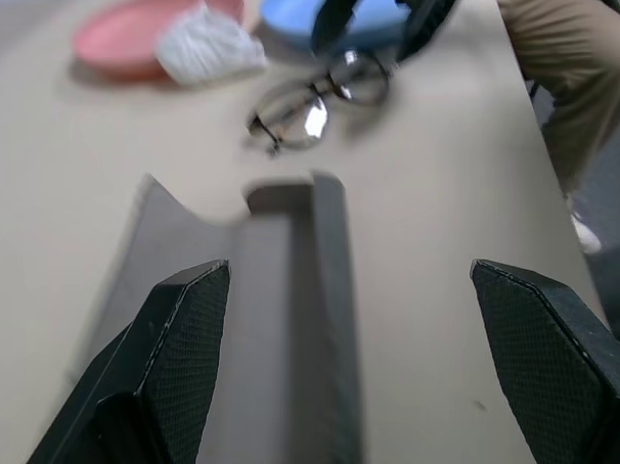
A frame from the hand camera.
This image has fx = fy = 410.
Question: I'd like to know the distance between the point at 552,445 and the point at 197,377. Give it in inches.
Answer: 2.5 in

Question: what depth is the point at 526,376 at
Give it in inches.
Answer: 3.0 in

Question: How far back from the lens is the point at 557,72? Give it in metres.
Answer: 0.860 m

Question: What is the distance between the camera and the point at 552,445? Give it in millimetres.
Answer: 67 mm

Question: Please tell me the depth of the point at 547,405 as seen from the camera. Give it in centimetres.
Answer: 6.9 cm

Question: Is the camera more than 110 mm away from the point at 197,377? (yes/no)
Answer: No

